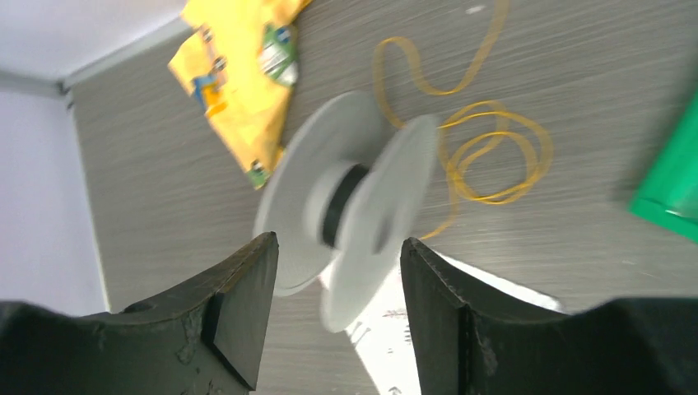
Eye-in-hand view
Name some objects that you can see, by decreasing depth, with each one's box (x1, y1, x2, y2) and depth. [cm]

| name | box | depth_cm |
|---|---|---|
| yellow plastic bag | [169, 0, 310, 188] | 47.1 |
| yellow string | [373, 0, 553, 239] | 37.9 |
| green plastic bin | [630, 94, 698, 242] | 27.3 |

